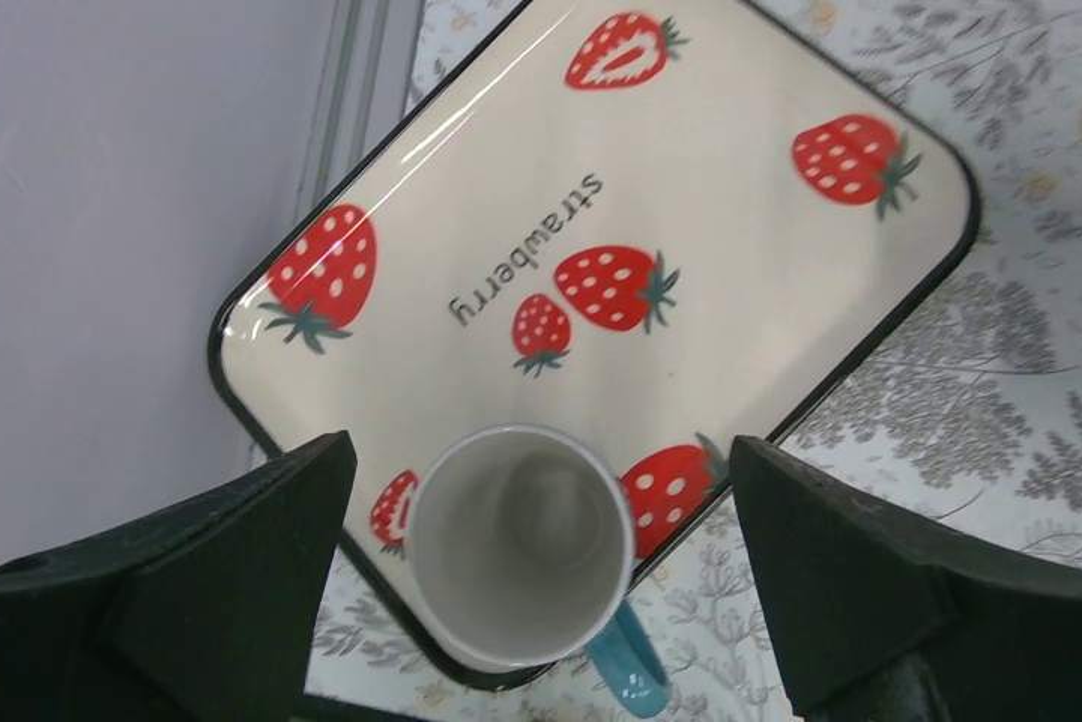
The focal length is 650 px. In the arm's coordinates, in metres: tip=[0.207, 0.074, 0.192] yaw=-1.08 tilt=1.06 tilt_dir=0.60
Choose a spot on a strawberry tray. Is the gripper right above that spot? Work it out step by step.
Strawberry tray: pixel (636, 236)
Where the gripper would land: (584, 462)
Gap right in the picture ≈ 0.014 m
Gap up in the picture ≈ 0.122 m
Picture right, in the arm's axes = (cos(yaw), sin(yaw)) = (cos(-1.08), sin(-1.08)) = (0.471, -0.882)
Picture up, in the arm's axes = (-sin(yaw), cos(yaw)) = (0.882, 0.471)
Move = gap right × picture right + gap up × picture up = 0.014 × (0.471, -0.882) + 0.122 × (0.882, 0.471) = (0.114, 0.045) m
Target = tip + move = (0.207, 0.074) + (0.114, 0.045) = (0.321, 0.119) m
Length of the move = √(0.114² + 0.045²) = 0.123 m
Lined up (within 0.02 m)? 0.123 ≥ 0.02, so no
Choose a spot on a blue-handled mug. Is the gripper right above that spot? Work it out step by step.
Blue-handled mug: pixel (520, 525)
Where the gripper would land: (584, 462)
Gap right in the picture ≈ -0.045 m
Gap up in the picture ≈ -0.027 m
Picture right, in the arm's axes = (cos(yaw), sin(yaw)) = (cos(-1.08), sin(-1.08)) = (0.471, -0.882)
Picture up, in the arm's axes = (-sin(yaw), cos(yaw)) = (0.882, 0.471)
Move = gap right × picture right + gap up × picture up = -0.045 × (0.471, -0.882) + (-0.027) × (0.882, 0.471) = (-0.045, 0.027) m
Target = tip + move = (0.207, 0.074) + (-0.045, 0.027) = (0.162, 0.101) m
Length of the move = √((-0.045)² + 0.027²) = 0.052 m
Lined up (within 0.02 m)? 0.052 ≥ 0.02, so no
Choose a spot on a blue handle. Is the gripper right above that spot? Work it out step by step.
Blue handle: pixel (622, 655)
Where the gripper would land: (584, 462)
Gap right in the picture ≈ 0.010 m
Gap up in the picture ≈ -0.068 m
Picture right, in the arm's axes = (cos(yaw), sin(yaw)) = (cos(-1.08), sin(-1.08)) = (0.471, -0.882)
Picture up, in the arm's axes = (-sin(yaw), cos(yaw)) = (0.882, 0.471)
Move = gap right × picture right + gap up × picture up = 0.010 × (0.471, -0.882) + (-0.068) × (0.882, 0.471) = (-0.055, -0.041) m
Target = tip + move = (0.207, 0.074) + (-0.055, -0.041) = (0.152, 0.033) m
Length of the move = √((-0.055)² + (-0.041)²) = 0.069 m
Lined up (within 0.02 m)? 0.069 ≥ 0.02, so no
